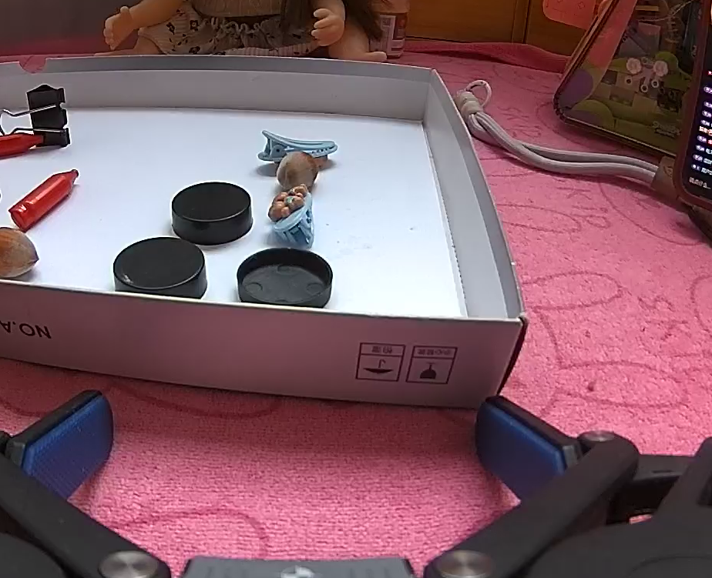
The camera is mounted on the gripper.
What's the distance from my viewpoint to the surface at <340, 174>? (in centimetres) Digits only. 27.9
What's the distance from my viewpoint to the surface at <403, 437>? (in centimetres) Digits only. 16.2
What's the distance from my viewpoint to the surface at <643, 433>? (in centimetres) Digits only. 16.6
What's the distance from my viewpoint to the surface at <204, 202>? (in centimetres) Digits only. 23.2
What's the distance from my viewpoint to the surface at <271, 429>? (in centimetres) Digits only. 16.0
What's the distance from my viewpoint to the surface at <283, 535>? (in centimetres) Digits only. 13.5
